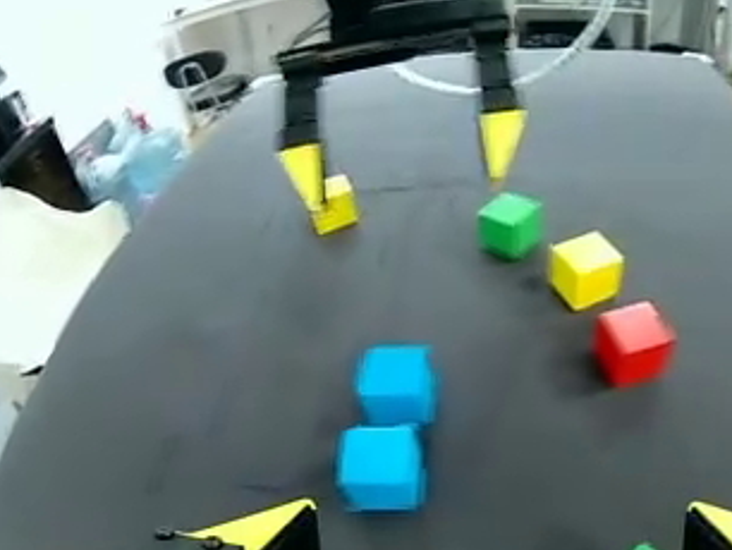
is pixel x=582, y=65 closer than 100 cm to the camera
(yes/no) -> Yes
How far away does pixel x=544, y=290 sit from the point where this was shot? Tell me briefly. -> 30.5 cm, roughly.
Which has the lower depth value, pixel x=147, y=41 or pixel x=352, y=17? Tell me briefly. -> Looks like pixel x=352, y=17.
